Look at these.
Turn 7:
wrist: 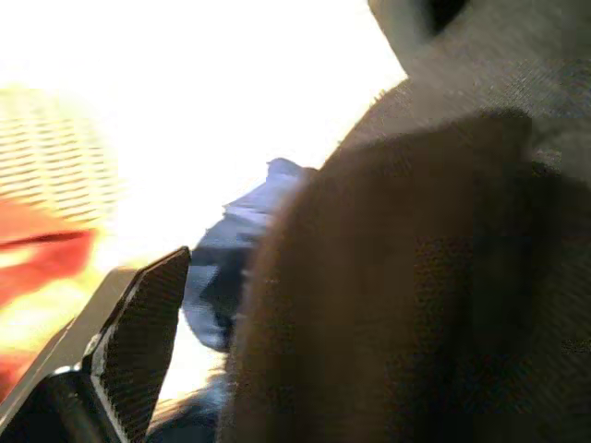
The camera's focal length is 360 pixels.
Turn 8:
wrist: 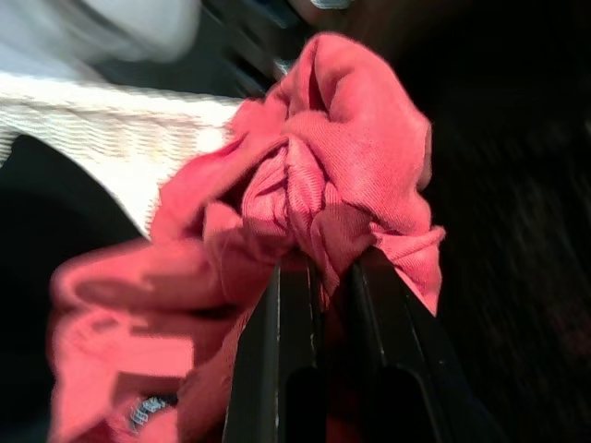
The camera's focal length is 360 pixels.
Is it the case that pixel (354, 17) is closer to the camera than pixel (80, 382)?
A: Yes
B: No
B
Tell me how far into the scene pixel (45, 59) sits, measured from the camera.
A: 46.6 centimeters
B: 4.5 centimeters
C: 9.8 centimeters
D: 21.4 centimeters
D
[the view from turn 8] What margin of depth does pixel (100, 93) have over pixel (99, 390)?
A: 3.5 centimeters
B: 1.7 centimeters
A
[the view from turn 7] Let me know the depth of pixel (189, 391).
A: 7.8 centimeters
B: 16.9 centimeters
B
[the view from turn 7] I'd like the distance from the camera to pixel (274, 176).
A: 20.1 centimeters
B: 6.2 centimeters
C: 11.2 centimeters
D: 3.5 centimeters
A
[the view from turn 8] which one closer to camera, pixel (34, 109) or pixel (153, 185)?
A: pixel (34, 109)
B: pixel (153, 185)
A
